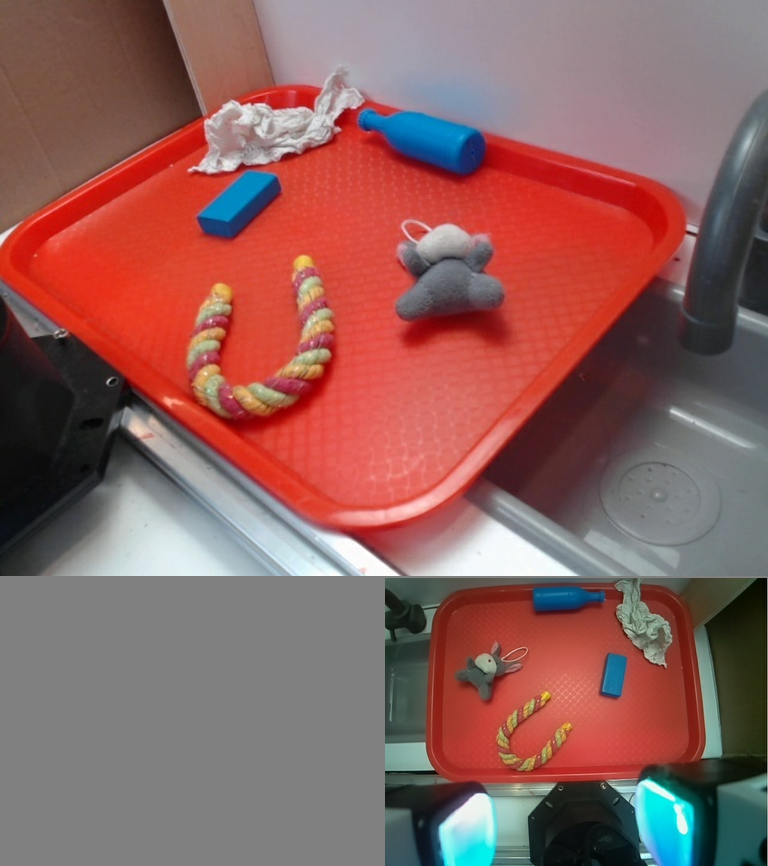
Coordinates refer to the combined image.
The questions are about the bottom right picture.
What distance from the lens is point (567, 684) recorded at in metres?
0.290

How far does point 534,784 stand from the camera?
0.272 m

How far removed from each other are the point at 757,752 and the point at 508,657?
1.224 feet

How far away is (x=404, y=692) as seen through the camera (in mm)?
287

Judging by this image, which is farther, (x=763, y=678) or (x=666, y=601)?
(x=666, y=601)

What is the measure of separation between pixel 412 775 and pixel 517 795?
0.535 feet

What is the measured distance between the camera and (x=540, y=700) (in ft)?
0.895

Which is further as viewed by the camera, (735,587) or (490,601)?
(490,601)

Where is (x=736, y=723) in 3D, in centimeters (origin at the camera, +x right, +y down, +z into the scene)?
(24.8, -0.2, 26.9)

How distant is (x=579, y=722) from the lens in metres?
0.286

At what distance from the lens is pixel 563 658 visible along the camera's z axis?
11.54 inches

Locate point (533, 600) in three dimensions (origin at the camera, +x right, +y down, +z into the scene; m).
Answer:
(-0.049, -0.182, 0.280)

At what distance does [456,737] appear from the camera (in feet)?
0.922

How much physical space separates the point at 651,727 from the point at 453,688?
0.298 metres

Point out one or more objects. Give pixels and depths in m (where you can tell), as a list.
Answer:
- red tray (565, 638): 0.296 m
- multicolored rope (505, 747)
- white wrinkly cloth (643, 623): 0.287 m
- grey plush toy (484, 670): 0.253 m
- blue block (614, 674): 0.279 m
- blue bottle (565, 599): 0.282 m

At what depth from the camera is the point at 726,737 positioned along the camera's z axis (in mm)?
286

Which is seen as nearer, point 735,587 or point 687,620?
point 735,587

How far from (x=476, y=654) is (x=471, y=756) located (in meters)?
0.151
